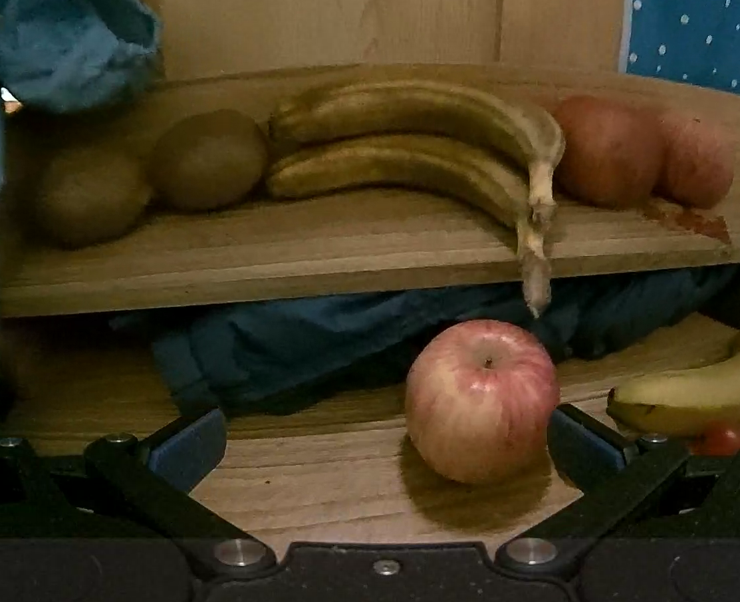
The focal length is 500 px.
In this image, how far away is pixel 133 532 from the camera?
63 mm

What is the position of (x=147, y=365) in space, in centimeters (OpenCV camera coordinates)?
(-11.8, 3.5, 24.6)

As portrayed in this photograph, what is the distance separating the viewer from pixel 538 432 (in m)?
0.17

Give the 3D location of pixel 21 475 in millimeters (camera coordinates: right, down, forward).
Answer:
(-64, 32, 71)

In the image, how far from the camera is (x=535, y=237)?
0.656ft

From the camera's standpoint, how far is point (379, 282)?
209 millimetres

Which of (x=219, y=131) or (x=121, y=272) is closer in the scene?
(x=121, y=272)

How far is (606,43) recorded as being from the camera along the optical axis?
267mm

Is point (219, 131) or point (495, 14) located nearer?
point (219, 131)

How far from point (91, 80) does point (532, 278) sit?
21.5 cm

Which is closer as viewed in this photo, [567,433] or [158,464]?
[158,464]

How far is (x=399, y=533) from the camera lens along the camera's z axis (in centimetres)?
17.5

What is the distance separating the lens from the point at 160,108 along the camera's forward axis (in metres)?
0.24

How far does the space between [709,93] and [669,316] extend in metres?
0.18

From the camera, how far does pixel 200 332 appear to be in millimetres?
206

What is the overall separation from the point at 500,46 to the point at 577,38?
54mm

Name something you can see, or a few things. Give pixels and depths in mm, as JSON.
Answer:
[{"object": "red apple", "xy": [481, 402], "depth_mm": 167}, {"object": "wooden shelf", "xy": [314, 256], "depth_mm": 214}]

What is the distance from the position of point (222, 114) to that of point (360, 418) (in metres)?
0.16
